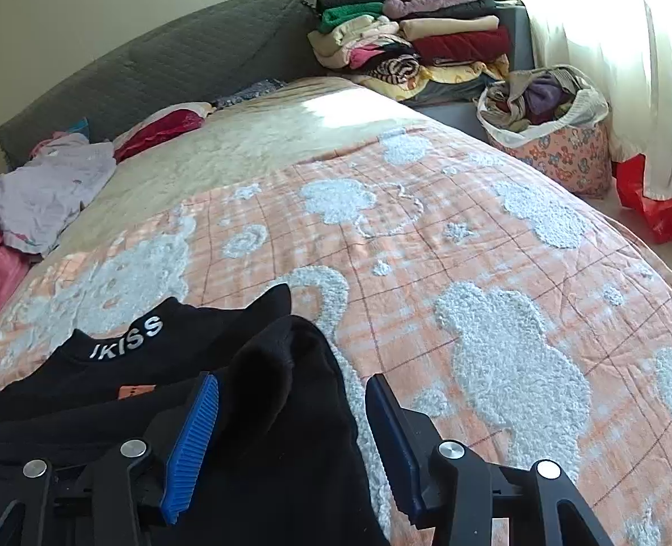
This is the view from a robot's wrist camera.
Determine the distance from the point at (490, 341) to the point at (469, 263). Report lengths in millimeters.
93 millimeters
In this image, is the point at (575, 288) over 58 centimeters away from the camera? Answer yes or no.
no
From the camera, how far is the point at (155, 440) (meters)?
0.074 meters
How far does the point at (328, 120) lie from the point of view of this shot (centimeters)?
81.3 centimeters
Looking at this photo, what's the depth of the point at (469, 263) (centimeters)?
30.3 centimeters
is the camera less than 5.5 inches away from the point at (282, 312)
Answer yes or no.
no
